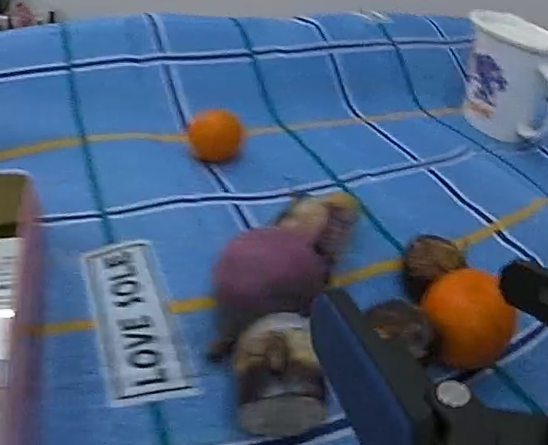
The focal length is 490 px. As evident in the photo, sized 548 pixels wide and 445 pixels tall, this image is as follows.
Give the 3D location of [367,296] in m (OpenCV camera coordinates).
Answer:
(0.049, 0.038, 0.248)

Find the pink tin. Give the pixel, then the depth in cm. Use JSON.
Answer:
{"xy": [24, 256], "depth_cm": 17.8}

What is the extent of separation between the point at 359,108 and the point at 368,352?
35.6cm

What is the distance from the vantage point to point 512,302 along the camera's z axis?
6.87 inches

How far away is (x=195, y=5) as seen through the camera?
4.527 feet

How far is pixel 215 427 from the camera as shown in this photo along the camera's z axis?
0.179 meters

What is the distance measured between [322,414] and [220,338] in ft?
0.201

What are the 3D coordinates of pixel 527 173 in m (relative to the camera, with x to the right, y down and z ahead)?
(0.213, -0.032, 0.359)

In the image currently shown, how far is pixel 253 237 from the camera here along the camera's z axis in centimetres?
20.4

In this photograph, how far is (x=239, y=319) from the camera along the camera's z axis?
0.195m

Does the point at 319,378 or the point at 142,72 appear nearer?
the point at 319,378

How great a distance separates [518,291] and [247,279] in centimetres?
11.0

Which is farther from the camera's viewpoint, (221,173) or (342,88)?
(342,88)

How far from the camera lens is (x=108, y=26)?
1.222ft

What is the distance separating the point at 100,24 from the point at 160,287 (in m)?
0.261

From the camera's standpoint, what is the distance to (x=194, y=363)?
7.94 inches

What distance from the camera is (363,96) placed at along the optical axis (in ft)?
1.407
